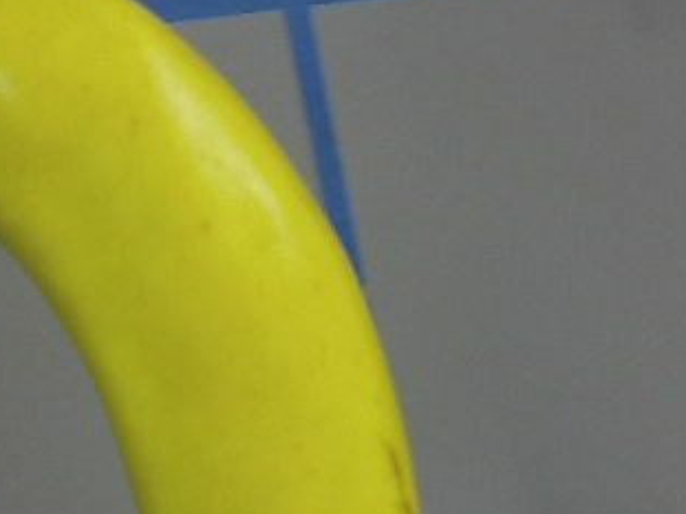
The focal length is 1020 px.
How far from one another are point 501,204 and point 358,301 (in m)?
0.247

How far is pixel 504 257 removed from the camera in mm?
380

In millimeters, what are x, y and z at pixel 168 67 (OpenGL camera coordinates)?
(-23, 26, -136)

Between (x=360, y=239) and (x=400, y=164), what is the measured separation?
3.0cm

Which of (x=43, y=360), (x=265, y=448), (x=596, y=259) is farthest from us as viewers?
(x=596, y=259)

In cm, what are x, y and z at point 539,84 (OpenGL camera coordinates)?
(7.2, 6.4, -38.8)

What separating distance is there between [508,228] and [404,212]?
0.044 m

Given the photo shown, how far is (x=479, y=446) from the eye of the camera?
14.74 inches

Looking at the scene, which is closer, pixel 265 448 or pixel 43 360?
pixel 265 448

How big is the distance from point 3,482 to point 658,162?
0.275 m

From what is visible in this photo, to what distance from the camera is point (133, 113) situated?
13.0 cm

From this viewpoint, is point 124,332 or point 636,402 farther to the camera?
point 636,402

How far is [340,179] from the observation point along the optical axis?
1.137ft

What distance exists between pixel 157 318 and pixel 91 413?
0.620 feet

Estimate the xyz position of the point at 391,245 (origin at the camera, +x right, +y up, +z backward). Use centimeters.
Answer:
(1.6, 0.4, -35.6)

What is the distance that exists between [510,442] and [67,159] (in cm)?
28.1

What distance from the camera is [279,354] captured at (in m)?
0.126

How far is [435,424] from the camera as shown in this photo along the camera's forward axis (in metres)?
0.365

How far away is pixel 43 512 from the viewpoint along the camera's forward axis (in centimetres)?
29.6

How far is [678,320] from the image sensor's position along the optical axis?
1.383ft

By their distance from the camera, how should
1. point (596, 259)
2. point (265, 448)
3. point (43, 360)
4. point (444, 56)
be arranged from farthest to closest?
point (596, 259) → point (444, 56) → point (43, 360) → point (265, 448)

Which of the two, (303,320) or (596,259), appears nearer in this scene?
(303,320)

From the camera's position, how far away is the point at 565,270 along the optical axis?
394 millimetres
